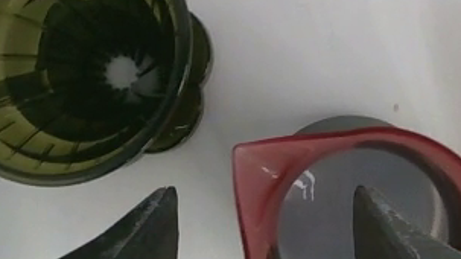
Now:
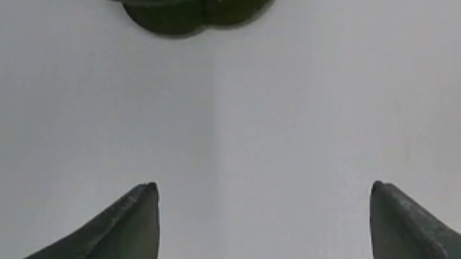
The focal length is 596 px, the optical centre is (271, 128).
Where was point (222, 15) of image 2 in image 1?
[156, 140]
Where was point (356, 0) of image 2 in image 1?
[277, 106]
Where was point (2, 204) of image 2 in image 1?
out of view
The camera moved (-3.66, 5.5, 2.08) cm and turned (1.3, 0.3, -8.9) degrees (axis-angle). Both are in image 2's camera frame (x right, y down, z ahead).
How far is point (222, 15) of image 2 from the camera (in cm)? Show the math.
In image 1: (156, 140)
Lens distortion: small
With the camera's turn undone = (156, 140) rotated by (-1.3, -0.3, 8.9) degrees = (151, 135)
Shift in y = 135 − 15 = 120 px
Pixels from centre = 135 − 128 = 7 px
Depth = (focal length × move down − pixels from centre × move ahead) / shift = (596 × 5.5 − 7 × 2.08) / 120 = (3278 − 14.56) / 120 = 3263.44 / 120 = 27.2 cm
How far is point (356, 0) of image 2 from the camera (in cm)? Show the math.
In image 1: (277, 106)
Lens distortion: small
With the camera's turn undone = (277, 106) rotated by (-1.3, -0.3, 8.9) degrees = (276, 120)
Shift in y = 120 − 0 = 120 px
Pixels from centre = 120 − 128 = -8 px
Depth = (focal length × move down − pixels from centre × move ahead) / shift = (596 × 5.5 − (-8) × 2.08) / 120 = (3278 − (-16.64)) / 120 = 3294.64 / 120 = 27.5 cm
